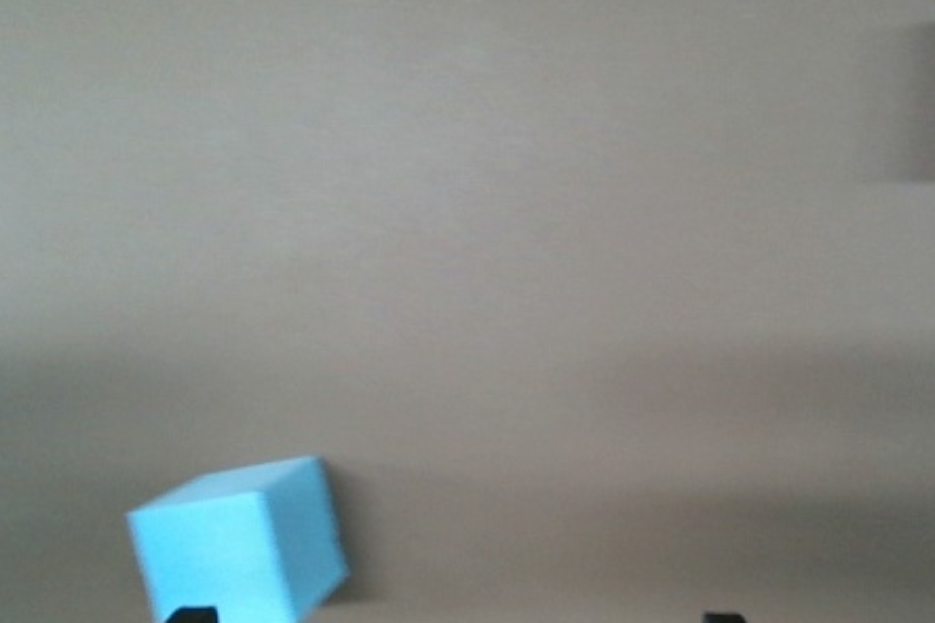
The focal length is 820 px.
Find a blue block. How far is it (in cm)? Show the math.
Position in the image: (243, 539)
Edge pixels: (145, 575), (336, 532)
Apparent size = sqrt((336 - 145)^2 + (575 - 532)^2) = 196 px
True size: about 8.3 cm
Distance = focal length * true size / apparent size = 820 * 8.3 / 196 = 34.7 cm
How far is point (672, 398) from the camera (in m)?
0.360
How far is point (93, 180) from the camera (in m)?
0.394
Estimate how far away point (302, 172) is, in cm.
37.6
